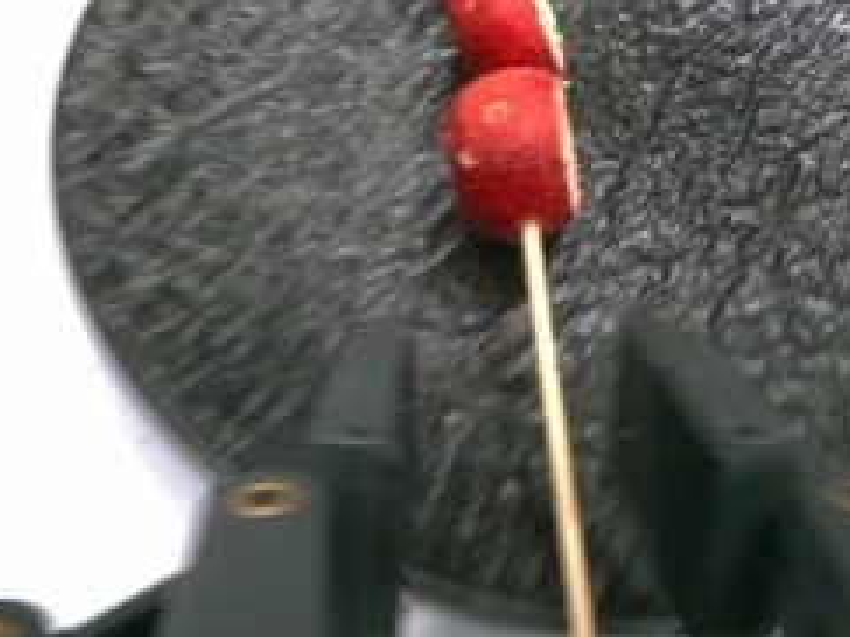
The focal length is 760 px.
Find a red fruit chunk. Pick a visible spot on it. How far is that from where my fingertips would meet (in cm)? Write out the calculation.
Where the fingertips would meet: pixel (506, 376), depth ≈ 11.2 cm
Red fruit chunk: pixel (512, 155), depth ≈ 12.4 cm
Ahead = object depth − fingertip depth = 12.4 − 11.2 = 1.2 cm
Right of the fingertips ≈ 0.2 cm
Down from the fingertips ≈ -3.5 cm
Distance = √(ahead² + right² + down²) = √(1.2² + 0.2² + (-3.5)²) = 3.7 cm
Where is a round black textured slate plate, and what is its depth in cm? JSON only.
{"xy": [841, 215], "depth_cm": 15.8}
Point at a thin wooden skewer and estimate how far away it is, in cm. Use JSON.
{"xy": [578, 544], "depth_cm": 11.2}
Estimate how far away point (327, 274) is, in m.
0.14
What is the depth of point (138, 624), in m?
0.07
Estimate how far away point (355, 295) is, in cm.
13.8
